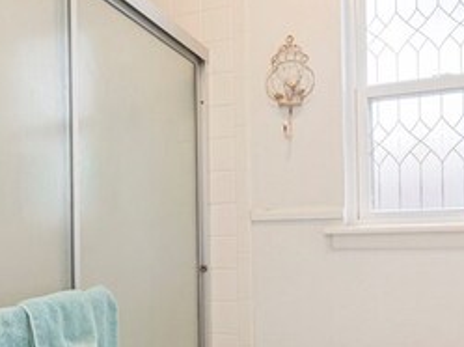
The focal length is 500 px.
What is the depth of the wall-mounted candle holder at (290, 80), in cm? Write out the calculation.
Opposite edges: (290, 35), (288, 138)
Real span ~ 31.3 cm
Span in pixels = sqrt((290 - 288)**2 + (138 - 35)**2) = 103 px
Distance from the camera = focal length * real span / span in pixels = 500 * 31.3 / 103 = 151.9 cm
